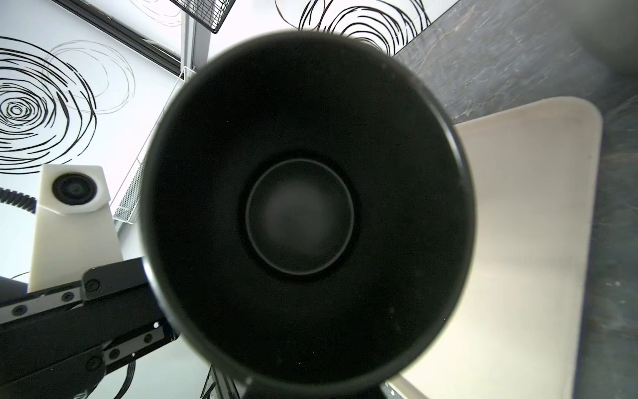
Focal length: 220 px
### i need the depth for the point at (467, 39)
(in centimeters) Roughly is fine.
32cm

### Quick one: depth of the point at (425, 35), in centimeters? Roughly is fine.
40cm

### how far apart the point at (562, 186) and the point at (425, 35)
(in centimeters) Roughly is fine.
35cm

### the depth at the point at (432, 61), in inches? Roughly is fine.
14in

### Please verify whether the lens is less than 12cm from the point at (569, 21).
no

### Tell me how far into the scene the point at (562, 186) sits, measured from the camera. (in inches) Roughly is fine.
7in

